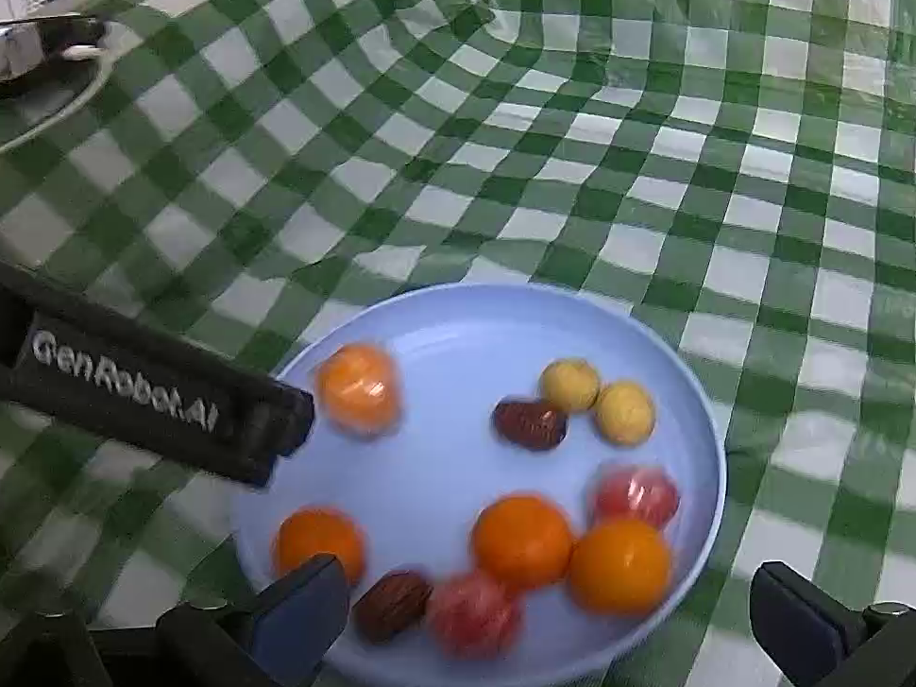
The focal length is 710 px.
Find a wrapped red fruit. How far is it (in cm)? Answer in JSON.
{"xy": [475, 613], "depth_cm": 23.1}
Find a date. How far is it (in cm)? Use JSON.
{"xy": [390, 604], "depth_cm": 23.9}
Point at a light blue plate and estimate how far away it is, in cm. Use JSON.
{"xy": [444, 470], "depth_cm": 29.3}
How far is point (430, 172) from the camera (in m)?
0.434
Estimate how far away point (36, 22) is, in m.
0.296
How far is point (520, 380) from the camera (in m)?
0.320
